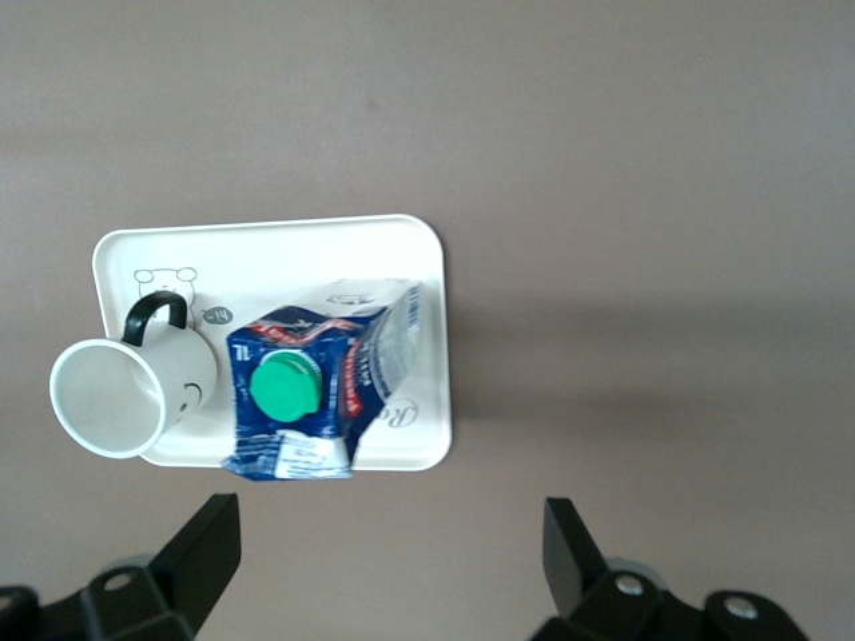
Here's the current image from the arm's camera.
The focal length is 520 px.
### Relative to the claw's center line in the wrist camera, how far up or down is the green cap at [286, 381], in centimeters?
2.5 up

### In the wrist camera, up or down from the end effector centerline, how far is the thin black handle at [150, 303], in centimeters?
4.8 up

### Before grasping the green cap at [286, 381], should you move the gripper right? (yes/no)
No

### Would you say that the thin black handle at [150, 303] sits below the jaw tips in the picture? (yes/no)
No

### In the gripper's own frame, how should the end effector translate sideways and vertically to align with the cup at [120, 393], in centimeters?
25.0 left, 3.2 down

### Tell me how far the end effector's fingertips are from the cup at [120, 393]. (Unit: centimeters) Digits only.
37.2

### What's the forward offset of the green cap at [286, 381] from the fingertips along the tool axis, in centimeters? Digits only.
7.5

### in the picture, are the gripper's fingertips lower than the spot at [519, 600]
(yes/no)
No

